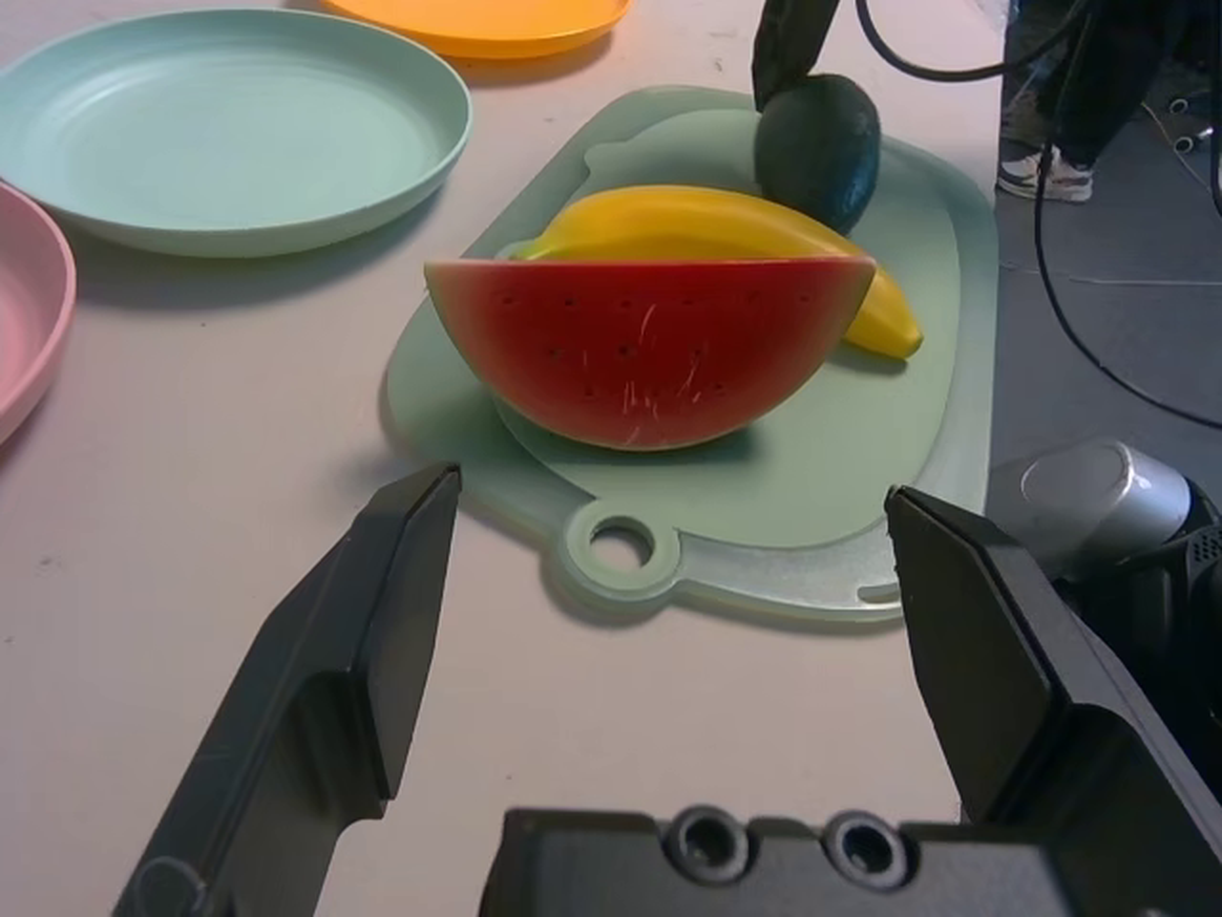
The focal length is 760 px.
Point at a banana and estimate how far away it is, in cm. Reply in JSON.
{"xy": [646, 220], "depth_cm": 30.7}
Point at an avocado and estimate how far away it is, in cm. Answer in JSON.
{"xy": [816, 134], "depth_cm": 33.7}
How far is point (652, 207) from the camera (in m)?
0.310
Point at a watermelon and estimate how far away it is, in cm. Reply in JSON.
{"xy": [621, 354], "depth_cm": 22.4}
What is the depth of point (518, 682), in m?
0.205
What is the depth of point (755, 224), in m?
0.310
